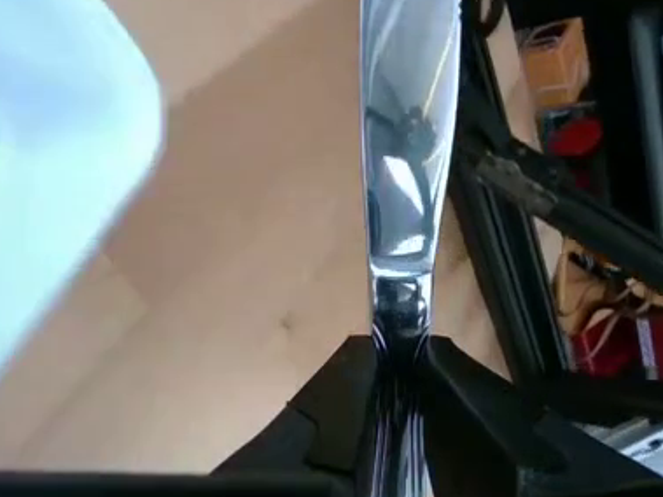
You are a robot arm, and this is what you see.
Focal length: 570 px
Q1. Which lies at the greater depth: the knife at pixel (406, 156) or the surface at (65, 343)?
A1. The surface at (65, 343).

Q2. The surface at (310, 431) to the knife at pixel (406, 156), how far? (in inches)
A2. About 2.4 in.

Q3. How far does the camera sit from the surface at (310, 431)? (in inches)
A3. About 2.7 in.

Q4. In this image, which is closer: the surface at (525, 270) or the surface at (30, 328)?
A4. The surface at (30, 328).

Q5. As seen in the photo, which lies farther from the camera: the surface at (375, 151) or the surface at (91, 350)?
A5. The surface at (91, 350).

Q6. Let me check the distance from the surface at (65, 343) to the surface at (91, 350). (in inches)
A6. About 0.3 in.

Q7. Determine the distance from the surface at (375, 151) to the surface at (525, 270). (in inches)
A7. About 13.3 in.

